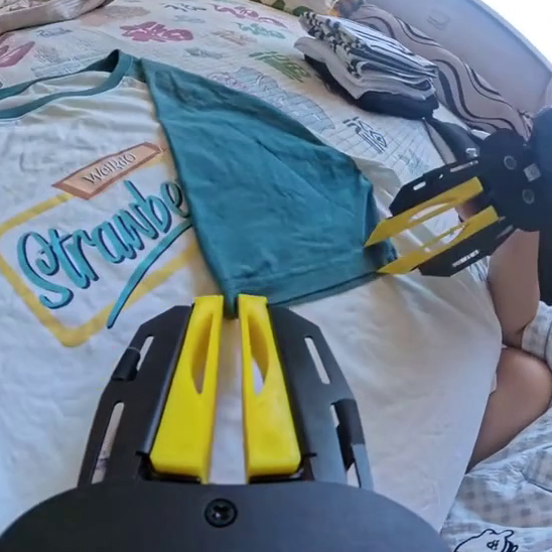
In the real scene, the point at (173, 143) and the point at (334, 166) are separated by 6 inches, point to point.
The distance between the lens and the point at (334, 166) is 11 inches.
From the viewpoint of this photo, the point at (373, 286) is 9 inches away.
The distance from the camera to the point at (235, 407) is 6 inches.
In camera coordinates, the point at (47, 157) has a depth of 6 inches.
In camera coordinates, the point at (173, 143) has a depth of 8 inches.
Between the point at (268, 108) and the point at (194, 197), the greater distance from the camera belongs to the point at (268, 108).
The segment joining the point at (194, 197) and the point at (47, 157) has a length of 5 inches.
